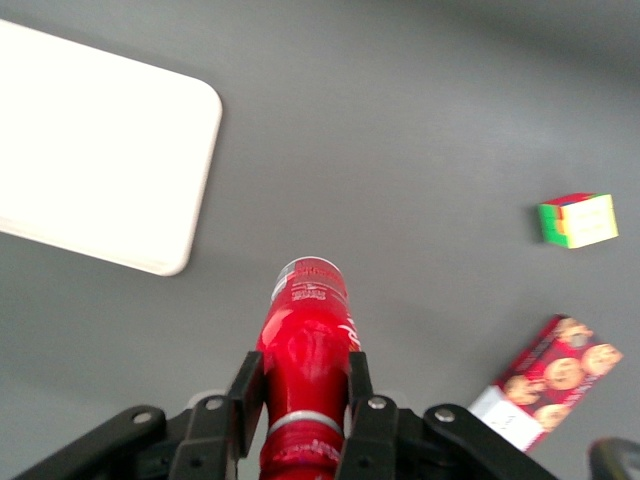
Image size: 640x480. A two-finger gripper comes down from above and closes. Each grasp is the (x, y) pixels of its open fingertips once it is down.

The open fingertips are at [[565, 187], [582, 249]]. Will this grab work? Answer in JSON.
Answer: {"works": true}

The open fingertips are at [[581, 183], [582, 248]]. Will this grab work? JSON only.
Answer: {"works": true}

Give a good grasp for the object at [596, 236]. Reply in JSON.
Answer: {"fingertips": [[551, 246], [594, 192]]}

